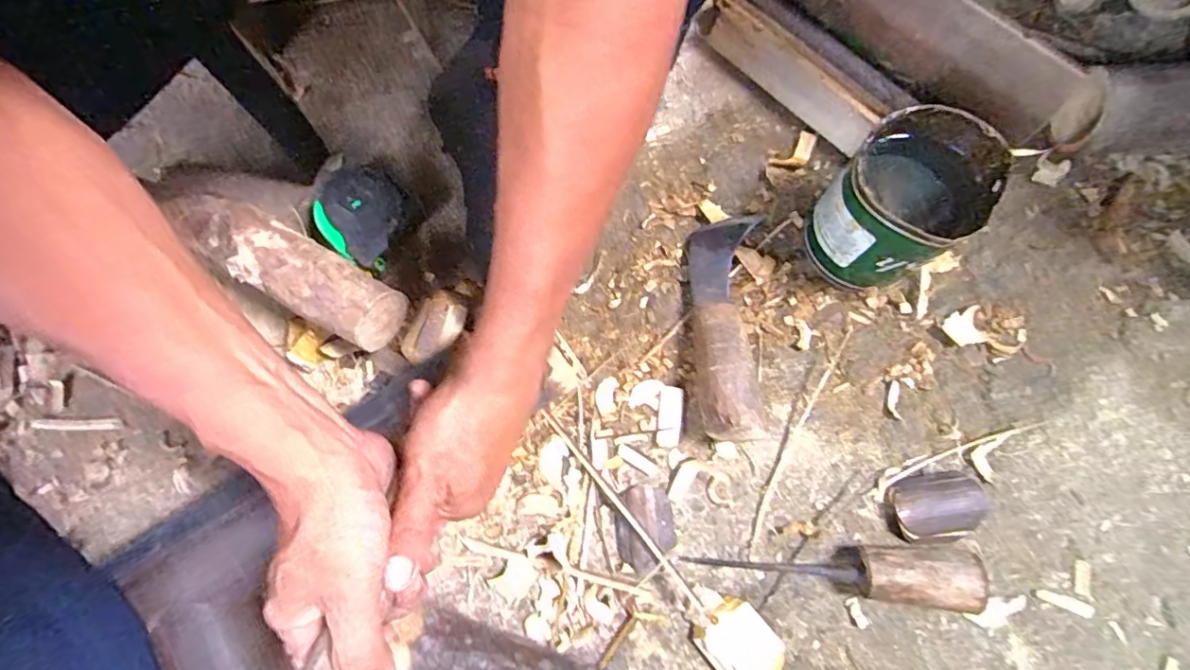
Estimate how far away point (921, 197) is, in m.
0.39
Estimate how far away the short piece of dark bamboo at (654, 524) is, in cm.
44.1
